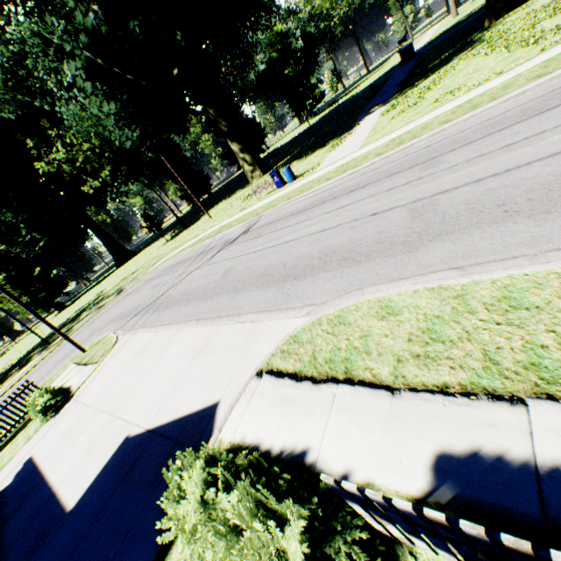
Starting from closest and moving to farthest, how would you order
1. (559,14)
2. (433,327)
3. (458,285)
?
(433,327) < (458,285) < (559,14)

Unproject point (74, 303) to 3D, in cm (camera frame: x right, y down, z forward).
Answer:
(-3668, 413, 4984)

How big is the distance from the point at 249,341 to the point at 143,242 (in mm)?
79975

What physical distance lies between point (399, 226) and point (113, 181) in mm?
52077

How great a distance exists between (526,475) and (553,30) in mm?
18484

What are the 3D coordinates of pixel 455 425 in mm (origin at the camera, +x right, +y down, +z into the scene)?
(1913, 1587, 3068)

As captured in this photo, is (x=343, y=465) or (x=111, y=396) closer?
(x=343, y=465)

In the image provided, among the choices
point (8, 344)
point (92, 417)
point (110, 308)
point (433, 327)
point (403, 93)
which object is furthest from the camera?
point (8, 344)

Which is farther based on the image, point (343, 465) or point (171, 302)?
point (171, 302)

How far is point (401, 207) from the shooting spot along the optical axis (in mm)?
7766

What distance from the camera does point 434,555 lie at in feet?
8.20

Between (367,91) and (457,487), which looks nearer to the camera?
(457,487)

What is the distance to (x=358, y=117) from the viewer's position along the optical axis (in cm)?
2552

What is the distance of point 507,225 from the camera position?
16.5ft

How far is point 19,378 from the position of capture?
21641 mm

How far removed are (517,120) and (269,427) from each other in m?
10.2

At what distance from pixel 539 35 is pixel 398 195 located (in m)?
12.2

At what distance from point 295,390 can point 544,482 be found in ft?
10.1

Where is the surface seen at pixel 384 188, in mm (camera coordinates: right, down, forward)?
(3504, -3090, 9461)

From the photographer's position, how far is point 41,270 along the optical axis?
51250 millimetres

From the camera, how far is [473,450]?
2.81 metres

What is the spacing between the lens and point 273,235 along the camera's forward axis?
12609 millimetres

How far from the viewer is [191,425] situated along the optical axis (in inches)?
226
